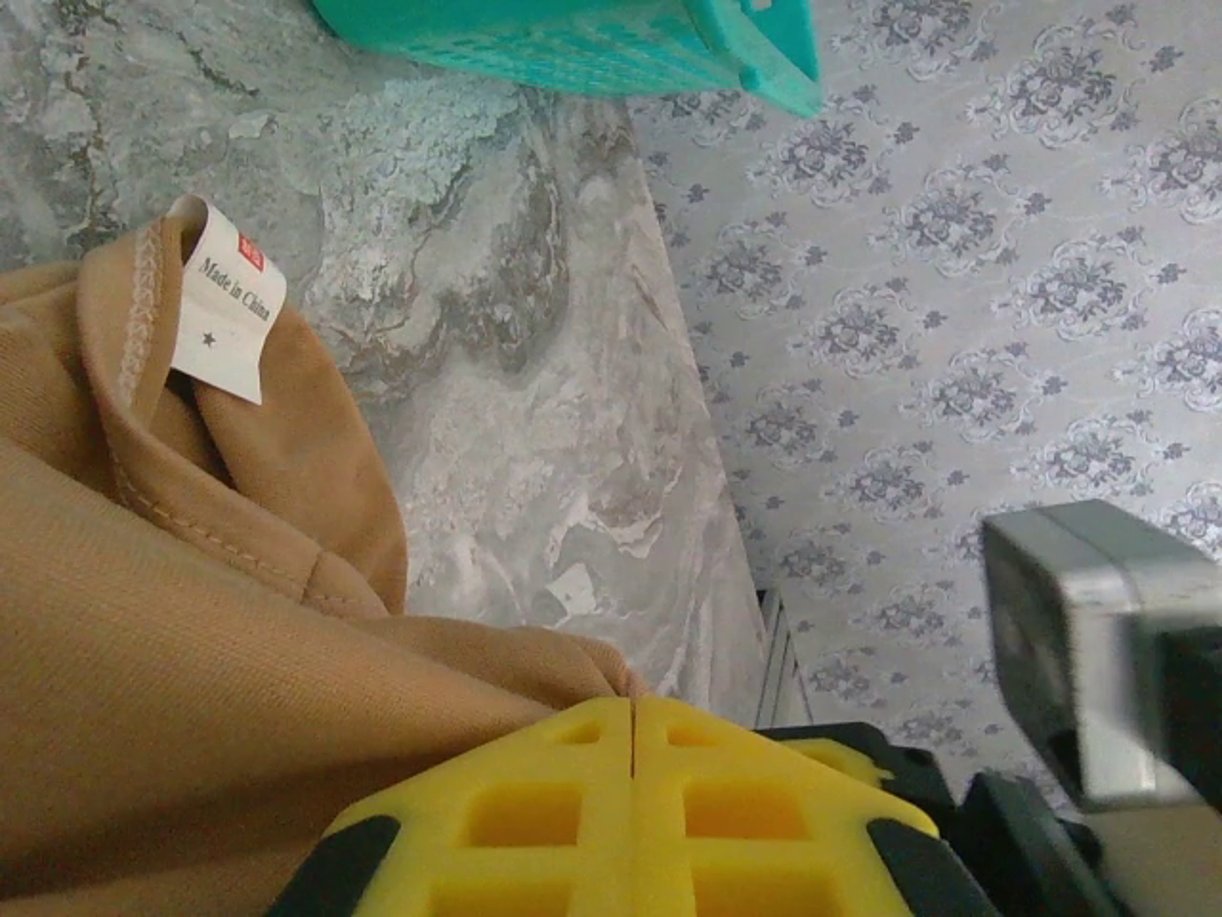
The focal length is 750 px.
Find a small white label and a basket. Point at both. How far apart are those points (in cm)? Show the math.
Small white label: at (235, 285), depth ≈ 14.0 cm
Basket: at (575, 46), depth ≈ 20.9 cm
Offset in the image plane ≈ 10.2 cm
Depth offset = 20.9 − 14.0 = 6.9 cm
Total distance = √(offset in the image plane² + depth offset²) = √(10.2² + 6.9²) = 12.3 cm
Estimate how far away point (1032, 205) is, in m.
0.43
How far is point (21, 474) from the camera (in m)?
0.09
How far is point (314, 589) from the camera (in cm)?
13.0
